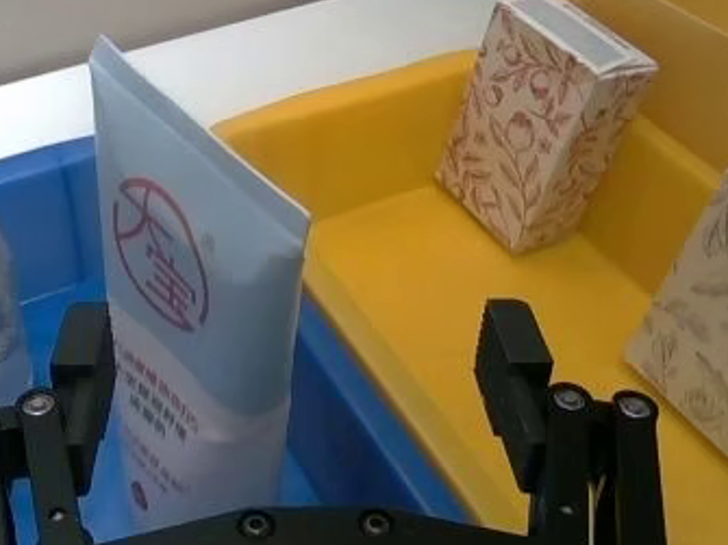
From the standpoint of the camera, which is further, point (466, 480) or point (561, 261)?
point (561, 261)

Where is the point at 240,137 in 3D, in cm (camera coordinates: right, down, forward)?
(-5.0, -5.5, 34.4)

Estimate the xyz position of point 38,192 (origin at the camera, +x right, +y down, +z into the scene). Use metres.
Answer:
(-0.127, -0.031, 0.321)

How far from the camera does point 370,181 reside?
408 mm

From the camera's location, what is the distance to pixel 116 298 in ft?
0.720

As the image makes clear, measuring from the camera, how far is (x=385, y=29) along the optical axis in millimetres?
550

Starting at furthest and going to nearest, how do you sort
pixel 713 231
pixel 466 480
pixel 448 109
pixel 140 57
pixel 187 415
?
pixel 140 57, pixel 448 109, pixel 713 231, pixel 466 480, pixel 187 415

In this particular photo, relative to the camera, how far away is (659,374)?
13.86 inches

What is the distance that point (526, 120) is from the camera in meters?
0.376

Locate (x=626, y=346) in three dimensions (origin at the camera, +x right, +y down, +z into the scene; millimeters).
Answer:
(105, 30, 362)

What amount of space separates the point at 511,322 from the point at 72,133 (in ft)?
1.114

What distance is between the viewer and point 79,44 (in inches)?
19.15

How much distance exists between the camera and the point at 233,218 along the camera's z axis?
0.545 feet

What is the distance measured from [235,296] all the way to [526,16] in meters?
0.235

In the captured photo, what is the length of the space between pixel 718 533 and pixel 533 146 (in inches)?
6.50

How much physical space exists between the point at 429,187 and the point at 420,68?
67 millimetres

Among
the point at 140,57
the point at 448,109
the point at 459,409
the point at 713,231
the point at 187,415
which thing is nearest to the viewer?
the point at 187,415

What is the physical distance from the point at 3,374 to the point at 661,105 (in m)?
0.284

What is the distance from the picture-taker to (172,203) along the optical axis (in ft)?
0.589

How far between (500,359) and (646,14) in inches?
9.78

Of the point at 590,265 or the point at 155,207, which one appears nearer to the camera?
the point at 155,207

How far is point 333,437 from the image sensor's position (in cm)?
28.1

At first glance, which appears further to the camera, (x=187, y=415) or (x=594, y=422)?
(x=187, y=415)
